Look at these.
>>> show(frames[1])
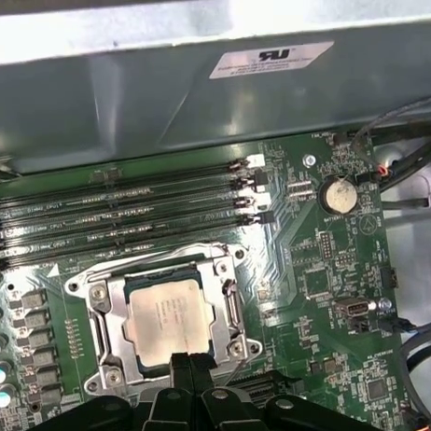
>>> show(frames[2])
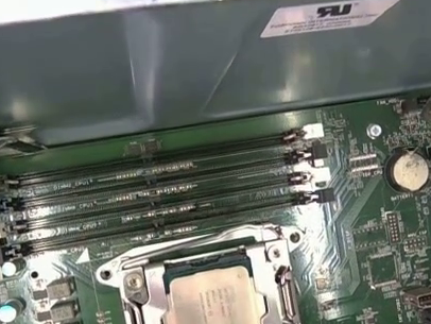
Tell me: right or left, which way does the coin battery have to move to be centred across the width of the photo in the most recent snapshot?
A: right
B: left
B
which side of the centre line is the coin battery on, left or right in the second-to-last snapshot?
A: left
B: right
B
